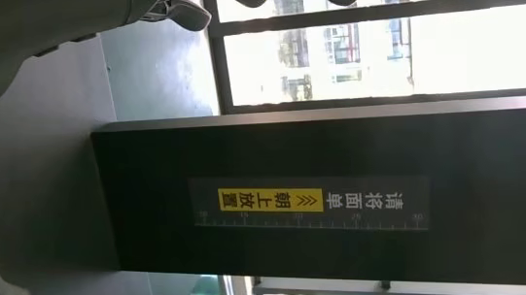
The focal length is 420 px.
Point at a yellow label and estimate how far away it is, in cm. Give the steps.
Location: (311, 200)
Opposite edges: (219, 199), (323, 199)
Size in pixels = 323 - 219 = 104 px
Physical size ≈ 9.3 cm
Depth = focal length × physical size / size in pixels = 420 × 9.3 / 104 = 37.6 cm
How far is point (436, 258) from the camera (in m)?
0.345
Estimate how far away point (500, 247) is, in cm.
33.2
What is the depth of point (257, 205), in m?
0.372
